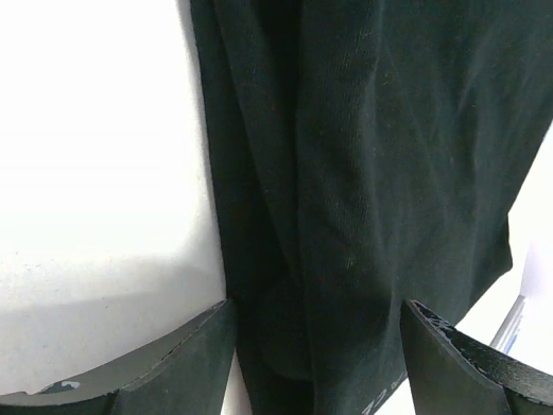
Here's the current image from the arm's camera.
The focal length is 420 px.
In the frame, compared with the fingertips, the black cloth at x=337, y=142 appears higher.
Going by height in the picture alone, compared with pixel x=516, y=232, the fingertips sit lower.
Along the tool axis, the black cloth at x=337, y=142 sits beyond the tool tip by 1.7 centimeters.
